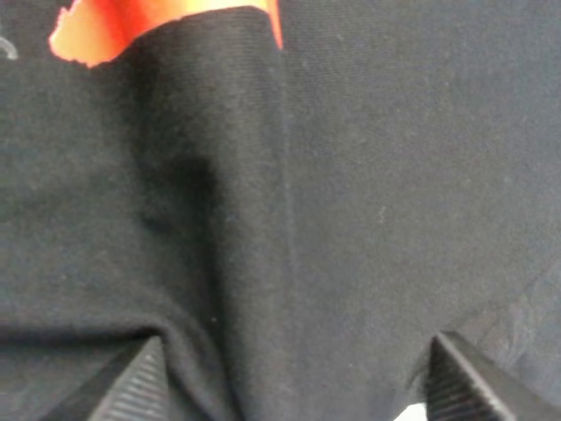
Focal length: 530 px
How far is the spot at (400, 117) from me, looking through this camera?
16.0 cm
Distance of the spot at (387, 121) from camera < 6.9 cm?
No
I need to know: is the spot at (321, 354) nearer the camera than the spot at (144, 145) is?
No
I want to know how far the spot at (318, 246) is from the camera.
16.0 cm
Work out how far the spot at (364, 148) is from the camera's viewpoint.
15.8 cm
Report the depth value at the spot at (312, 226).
15.8 cm
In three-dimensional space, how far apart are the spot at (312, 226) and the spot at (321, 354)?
4.3 cm
